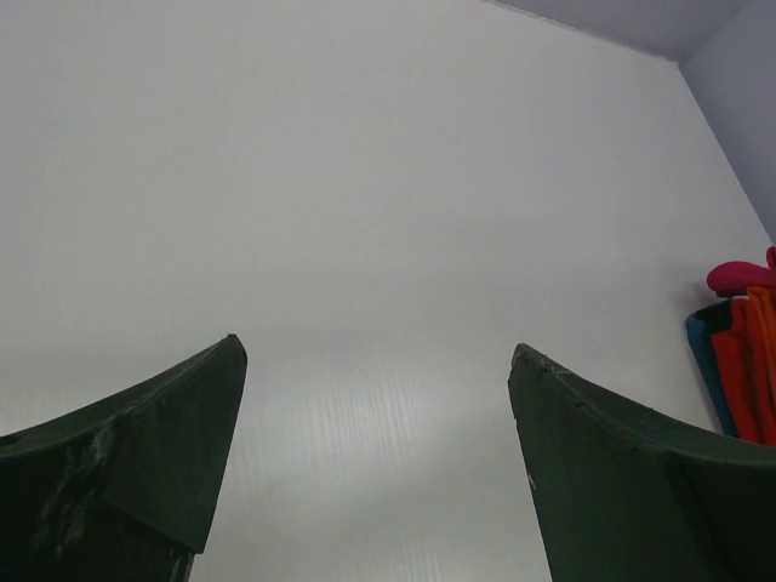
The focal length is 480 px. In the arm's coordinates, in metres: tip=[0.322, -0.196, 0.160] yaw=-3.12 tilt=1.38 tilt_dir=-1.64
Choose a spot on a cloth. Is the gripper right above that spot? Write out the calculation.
Cloth: at (699, 338)
Spot straight below the gripper: (274, 439)
Error right in the picture ≈ 0.395 m
Error up in the picture ≈ 0.122 m
Picture right, in the arm's axes = (cos(yaw), sin(yaw)) = (cos(-3.12), sin(-3.12)) = (-1.000, -0.022)
Picture up, in the arm's axes = (-sin(yaw), cos(yaw)) = (0.022, -1.000)
Move = error right · picture right + error up · picture up = 0.395 · (-1.000, -0.022) + 0.122 · (0.022, -1.000) = (-0.392, -0.131) m
Target = tip + move = (0.322, -0.196) + (-0.392, -0.131) = (-0.070, -0.327) m
Length of the move = √((-0.392)² + (-0.131)²) = 0.413 m
Lined up (within 0.02 m)? 0.413 ≥ 0.02, so no
